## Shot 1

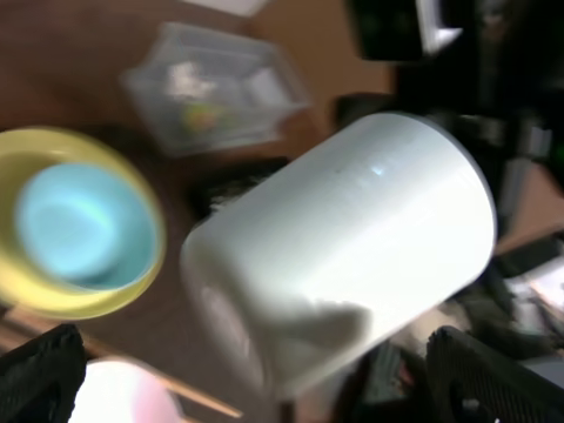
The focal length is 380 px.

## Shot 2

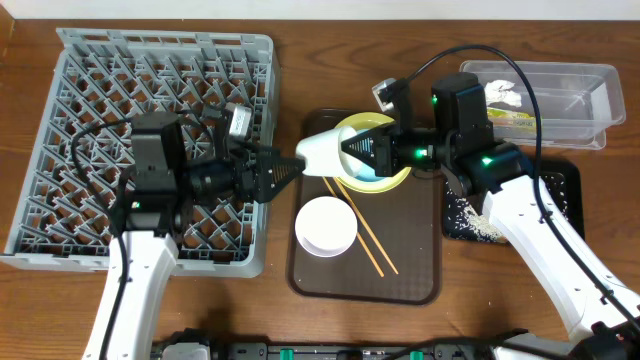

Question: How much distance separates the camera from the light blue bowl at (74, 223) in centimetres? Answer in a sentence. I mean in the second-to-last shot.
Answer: As far as I can tell, the light blue bowl at (74, 223) is 34.3 centimetres from the camera.

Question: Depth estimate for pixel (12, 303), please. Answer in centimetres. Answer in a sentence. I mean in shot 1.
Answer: The z-distance from the camera to pixel (12, 303) is 27.3 centimetres.

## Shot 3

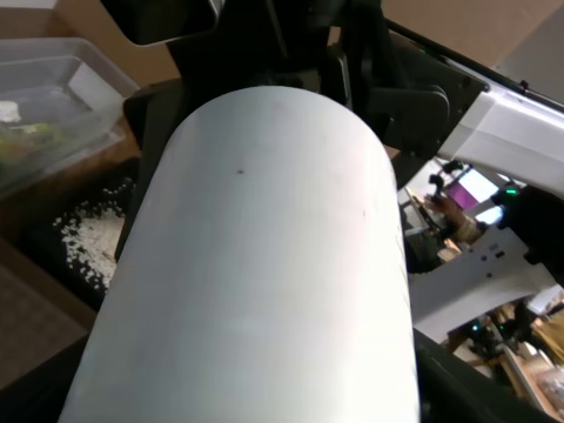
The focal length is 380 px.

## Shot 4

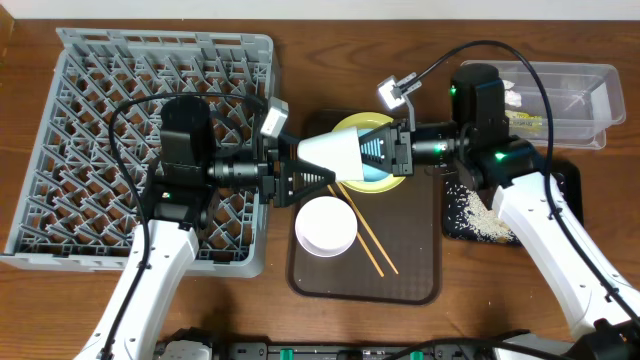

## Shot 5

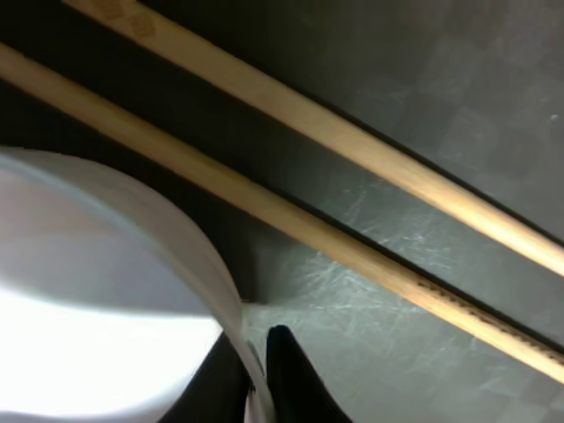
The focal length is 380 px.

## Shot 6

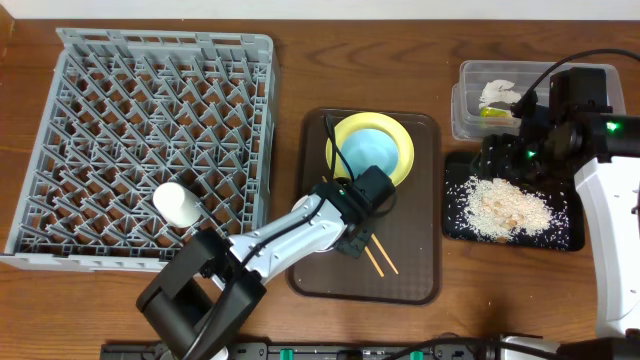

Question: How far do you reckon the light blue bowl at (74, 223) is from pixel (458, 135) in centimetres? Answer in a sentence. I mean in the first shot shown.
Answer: Measured in 3D, the distance from the light blue bowl at (74, 223) to pixel (458, 135) is 32.2 centimetres.

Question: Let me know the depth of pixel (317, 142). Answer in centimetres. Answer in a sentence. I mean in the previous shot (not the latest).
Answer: The z-distance from the camera to pixel (317, 142) is 9.2 centimetres.

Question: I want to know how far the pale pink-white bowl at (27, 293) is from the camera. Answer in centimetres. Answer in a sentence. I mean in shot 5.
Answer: The pale pink-white bowl at (27, 293) is at a depth of 9.9 centimetres.

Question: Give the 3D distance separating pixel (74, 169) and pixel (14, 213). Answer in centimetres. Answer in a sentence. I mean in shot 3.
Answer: The vector from pixel (74, 169) to pixel (14, 213) has a length of 13.5 centimetres.

